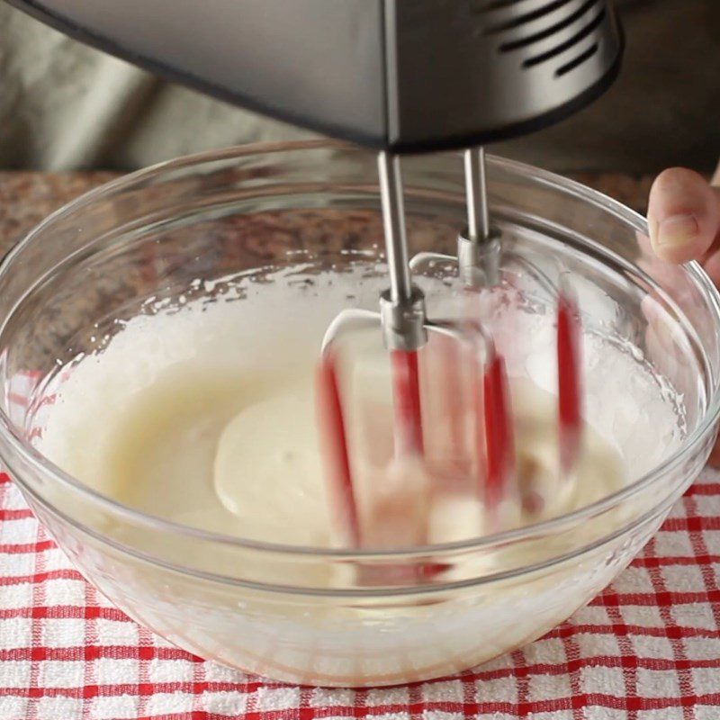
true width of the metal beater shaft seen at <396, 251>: 0.7 centimeters
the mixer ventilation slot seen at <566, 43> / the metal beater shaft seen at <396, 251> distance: 9.6 centimeters
